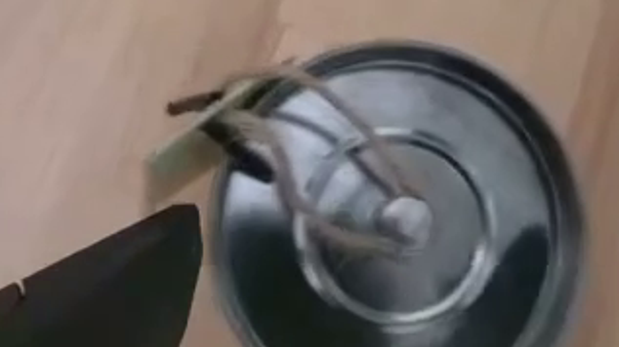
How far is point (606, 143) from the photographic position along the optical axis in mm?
222

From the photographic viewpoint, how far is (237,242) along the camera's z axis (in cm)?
12.7

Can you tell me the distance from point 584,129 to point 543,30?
0.132 ft

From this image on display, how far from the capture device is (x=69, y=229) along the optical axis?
0.210 m

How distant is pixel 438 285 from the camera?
0.422 feet

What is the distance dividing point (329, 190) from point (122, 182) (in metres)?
0.105

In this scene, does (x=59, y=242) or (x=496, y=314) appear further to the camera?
(x=59, y=242)

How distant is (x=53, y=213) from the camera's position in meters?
0.210

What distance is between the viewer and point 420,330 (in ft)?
0.415

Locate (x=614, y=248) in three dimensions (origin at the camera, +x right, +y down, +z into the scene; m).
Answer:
(0.108, 0.027, 0.217)

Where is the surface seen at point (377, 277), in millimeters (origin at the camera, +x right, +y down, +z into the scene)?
(14, 21, 128)

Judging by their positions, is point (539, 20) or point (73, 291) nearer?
point (73, 291)

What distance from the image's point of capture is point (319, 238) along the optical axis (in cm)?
12.8

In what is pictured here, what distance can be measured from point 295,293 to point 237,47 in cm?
11.8

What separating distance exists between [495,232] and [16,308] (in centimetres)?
9.1

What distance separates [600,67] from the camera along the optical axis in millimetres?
226

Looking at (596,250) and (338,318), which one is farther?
(596,250)

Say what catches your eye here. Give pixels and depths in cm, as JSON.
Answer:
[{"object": "silver candle holder", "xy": [385, 225], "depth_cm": 12.7}]
